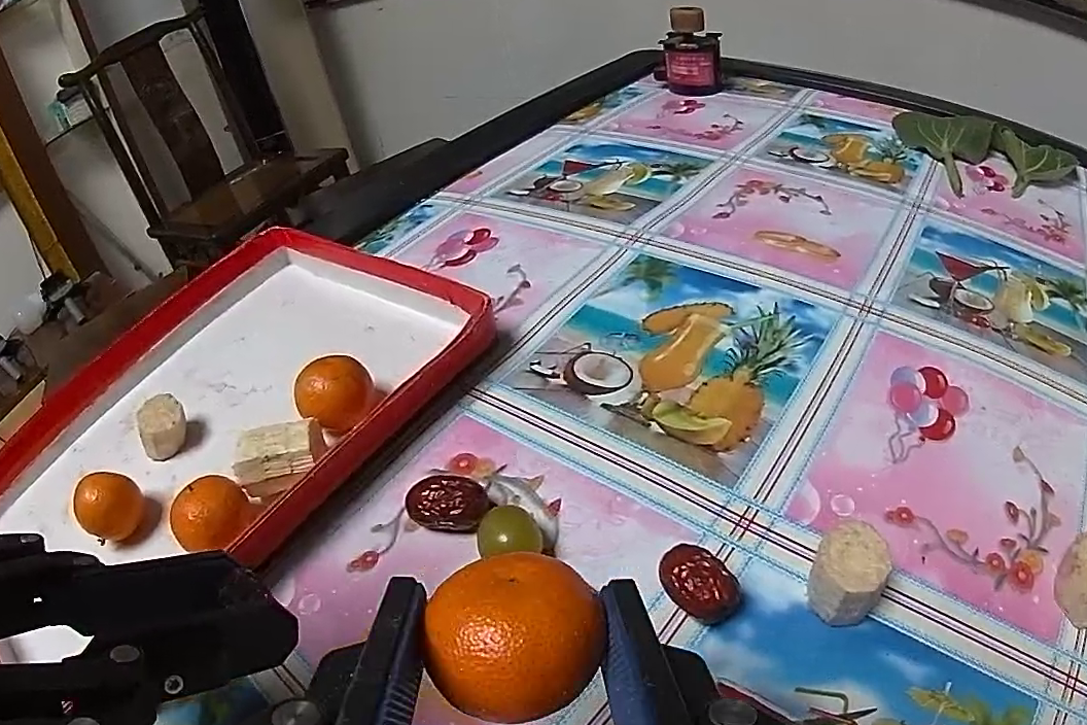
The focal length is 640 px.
The orange @ (511, 628) has a depth from the camera of 0.10 m.
Seen from the camera, of the beige peeled chunk @ (848, 578) and the tray @ (287, 299) the further one is the tray.
The width across the orange @ (511, 628) works out to 0.03 m.
The segment joining the orange @ (511, 628) and the beige peeled chunk @ (848, 578) has a length of 0.13 m.
